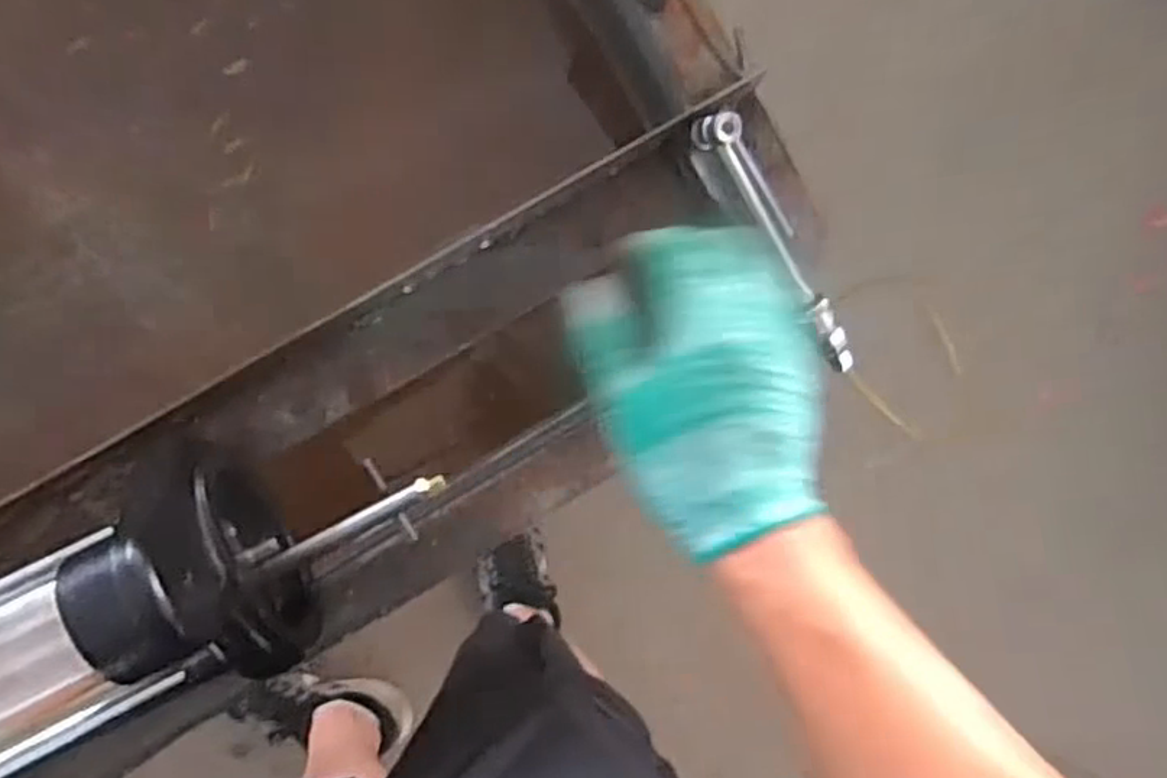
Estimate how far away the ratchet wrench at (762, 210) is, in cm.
51.4
